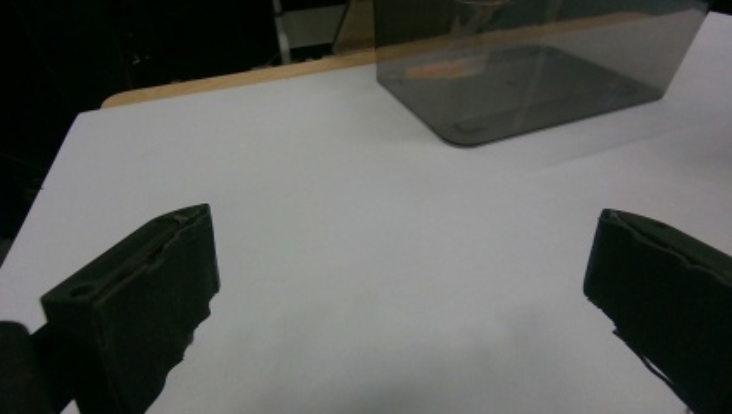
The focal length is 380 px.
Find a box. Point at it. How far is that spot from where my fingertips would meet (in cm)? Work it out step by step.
Where the fingertips would meet: pixel (398, 232), depth ≈ 11.4 cm
Box: pixel (501, 68), depth ≈ 24.8 cm
Ahead = object depth - fingertip depth = 24.8 - 11.4 = 13.4 cm
Right of the fingertips ≈ 8.0 cm
Down from the fingertips ≈ -10.0 cm
Total distance = sqrt(ahead^2 + right^2 + down^2) = sqrt(13.4^2 + 8.0^2 + (-10.0)^2) = 18.5 cm
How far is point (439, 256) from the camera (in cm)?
20.3
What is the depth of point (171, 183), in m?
0.264
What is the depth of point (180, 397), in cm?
15.1
